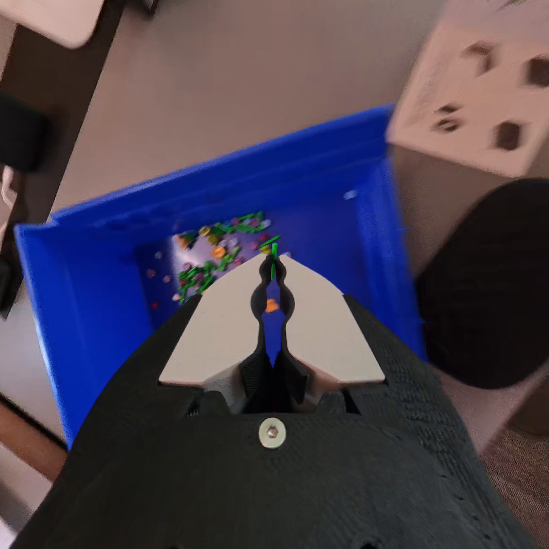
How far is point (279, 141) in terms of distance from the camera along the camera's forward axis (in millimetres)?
139

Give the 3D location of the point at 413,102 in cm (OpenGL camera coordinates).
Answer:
(12.8, 15.9, -21.2)

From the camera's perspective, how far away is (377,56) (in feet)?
0.709

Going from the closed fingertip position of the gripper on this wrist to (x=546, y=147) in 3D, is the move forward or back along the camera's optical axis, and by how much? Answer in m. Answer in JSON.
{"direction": "forward", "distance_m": 0.056}

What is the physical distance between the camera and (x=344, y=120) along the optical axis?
13.3cm

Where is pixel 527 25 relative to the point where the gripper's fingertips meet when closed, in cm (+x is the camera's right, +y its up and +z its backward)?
(20.6, 19.3, -4.3)

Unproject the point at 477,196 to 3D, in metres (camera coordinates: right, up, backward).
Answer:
(0.187, 0.072, -0.213)

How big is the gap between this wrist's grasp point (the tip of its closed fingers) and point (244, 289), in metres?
0.050

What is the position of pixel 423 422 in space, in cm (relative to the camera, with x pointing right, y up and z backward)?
(3.5, -3.5, -5.4)

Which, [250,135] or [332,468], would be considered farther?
[250,135]

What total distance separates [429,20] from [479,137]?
0.113 m

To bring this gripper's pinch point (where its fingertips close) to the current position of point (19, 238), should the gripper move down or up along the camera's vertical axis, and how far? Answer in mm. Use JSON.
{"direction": "up", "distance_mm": 19}

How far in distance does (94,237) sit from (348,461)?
0.885ft

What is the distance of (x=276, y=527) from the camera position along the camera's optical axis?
0.038 meters

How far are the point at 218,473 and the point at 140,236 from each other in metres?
0.257

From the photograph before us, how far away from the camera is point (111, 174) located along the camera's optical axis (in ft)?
0.902

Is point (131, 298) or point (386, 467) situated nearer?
point (386, 467)

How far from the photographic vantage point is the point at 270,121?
0.238 m

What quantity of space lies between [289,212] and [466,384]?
0.237m

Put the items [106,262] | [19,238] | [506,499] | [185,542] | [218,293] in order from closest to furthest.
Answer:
[185,542] → [218,293] → [19,238] → [106,262] → [506,499]

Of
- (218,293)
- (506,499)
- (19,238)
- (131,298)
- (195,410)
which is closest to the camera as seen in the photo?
(195,410)

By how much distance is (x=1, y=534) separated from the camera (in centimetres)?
28.7

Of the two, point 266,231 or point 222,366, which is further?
point 266,231

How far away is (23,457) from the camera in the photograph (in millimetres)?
291

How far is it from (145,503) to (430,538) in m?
0.048

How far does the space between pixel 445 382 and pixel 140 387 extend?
0.910 feet

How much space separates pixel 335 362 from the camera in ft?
0.223
